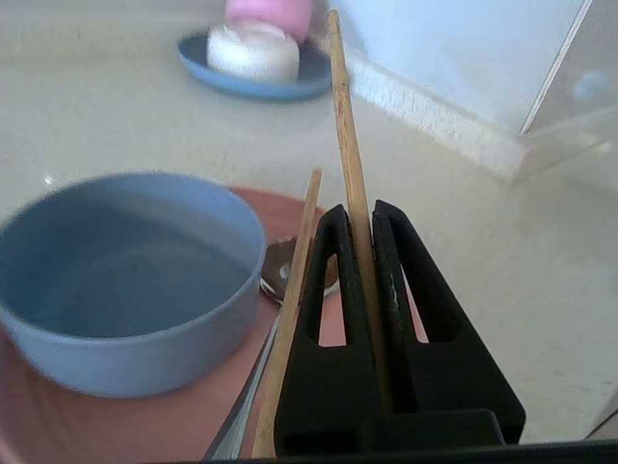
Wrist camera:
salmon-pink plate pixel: (83, 418)
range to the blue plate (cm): 45.4
